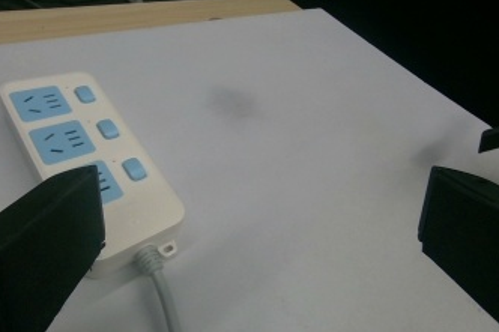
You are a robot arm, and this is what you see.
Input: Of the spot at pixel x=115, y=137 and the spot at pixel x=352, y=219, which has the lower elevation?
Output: It's the spot at pixel x=352, y=219.
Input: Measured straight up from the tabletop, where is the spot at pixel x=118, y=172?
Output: It's 1.2 inches up.
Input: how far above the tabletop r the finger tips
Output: The drop is 5.4 inches.
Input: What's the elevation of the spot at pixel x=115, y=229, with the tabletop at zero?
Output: It's 1.2 inches up.
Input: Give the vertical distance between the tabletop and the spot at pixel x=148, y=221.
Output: Its height is 1.2 inches.
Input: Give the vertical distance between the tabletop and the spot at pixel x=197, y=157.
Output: Its height is 0.0 inches.
